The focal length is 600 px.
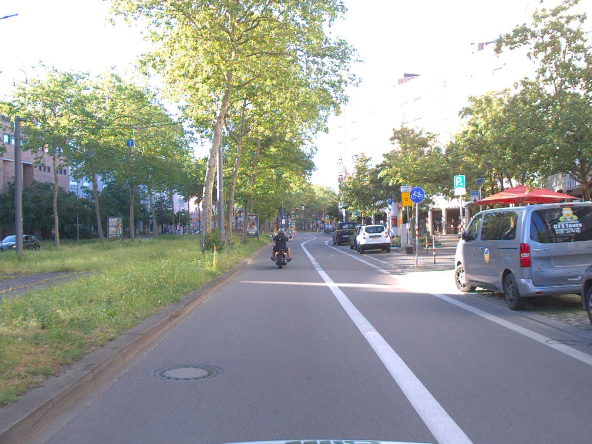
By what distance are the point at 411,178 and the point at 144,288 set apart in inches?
1058

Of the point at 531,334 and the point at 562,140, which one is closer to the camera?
the point at 531,334

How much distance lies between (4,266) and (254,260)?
39.3 ft

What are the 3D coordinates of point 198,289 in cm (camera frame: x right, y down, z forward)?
(-228, 150, 1397)

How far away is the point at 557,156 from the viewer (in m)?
20.8

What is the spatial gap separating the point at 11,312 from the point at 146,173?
5297 centimetres

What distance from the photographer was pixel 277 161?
54.0 meters

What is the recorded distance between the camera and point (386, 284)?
17289mm

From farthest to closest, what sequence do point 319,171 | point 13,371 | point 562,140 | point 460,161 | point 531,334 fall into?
1. point 319,171
2. point 460,161
3. point 562,140
4. point 531,334
5. point 13,371

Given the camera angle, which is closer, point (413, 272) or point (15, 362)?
point (15, 362)

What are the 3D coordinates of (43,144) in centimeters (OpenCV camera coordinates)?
(-1817, -533, 4316)

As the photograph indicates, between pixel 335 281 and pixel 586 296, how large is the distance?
9.94 metres

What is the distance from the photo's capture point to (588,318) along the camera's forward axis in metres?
9.36

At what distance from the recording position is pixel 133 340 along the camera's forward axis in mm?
7491

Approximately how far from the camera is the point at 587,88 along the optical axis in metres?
22.2

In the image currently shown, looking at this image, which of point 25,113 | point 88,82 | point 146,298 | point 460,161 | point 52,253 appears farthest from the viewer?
point 460,161

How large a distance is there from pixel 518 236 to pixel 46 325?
804 centimetres

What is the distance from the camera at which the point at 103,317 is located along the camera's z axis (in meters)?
8.83

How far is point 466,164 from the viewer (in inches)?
1940

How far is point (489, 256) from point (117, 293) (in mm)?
7427

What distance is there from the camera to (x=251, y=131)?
41040 mm

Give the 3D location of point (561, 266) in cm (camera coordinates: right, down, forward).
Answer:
(472, 75, 1061)

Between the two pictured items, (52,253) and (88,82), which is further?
(88,82)
